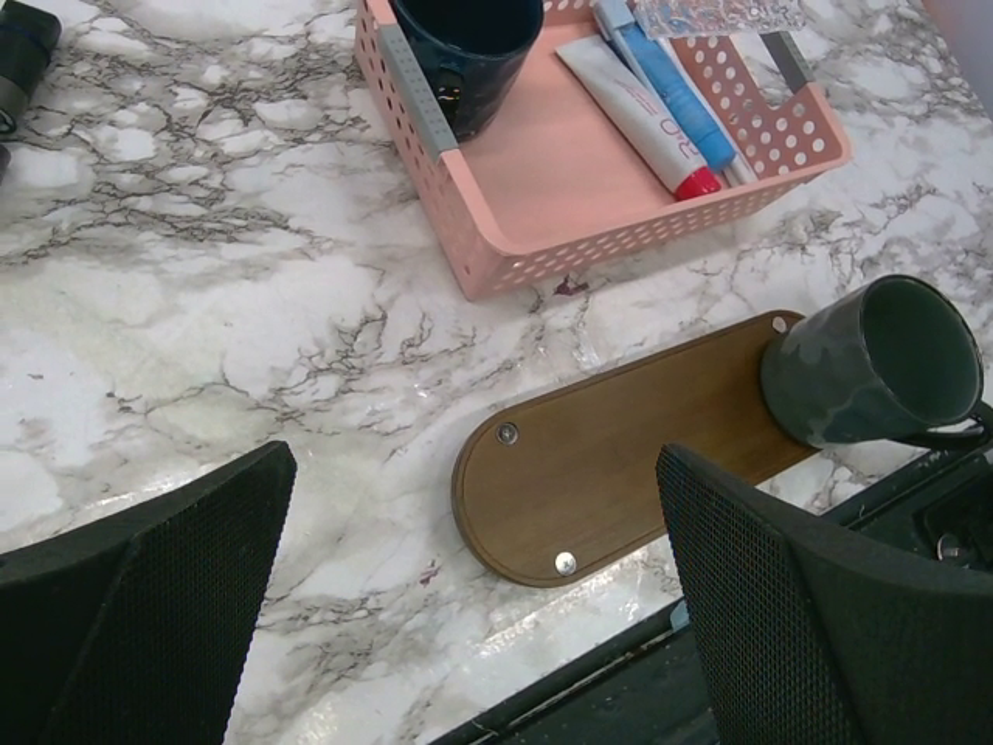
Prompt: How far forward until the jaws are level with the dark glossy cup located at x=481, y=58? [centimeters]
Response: Around 26.3 cm

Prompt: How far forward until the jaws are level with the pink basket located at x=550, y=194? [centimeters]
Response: Around 28.9 cm

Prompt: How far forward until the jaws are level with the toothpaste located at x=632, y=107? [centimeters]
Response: Around 35.5 cm

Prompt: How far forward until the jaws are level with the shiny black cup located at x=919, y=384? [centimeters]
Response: Around 15.7 cm

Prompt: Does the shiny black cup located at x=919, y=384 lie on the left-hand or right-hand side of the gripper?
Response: Right

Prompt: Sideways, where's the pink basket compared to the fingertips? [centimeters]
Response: Right: 4.1 cm

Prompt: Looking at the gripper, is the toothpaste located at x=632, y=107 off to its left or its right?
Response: Right

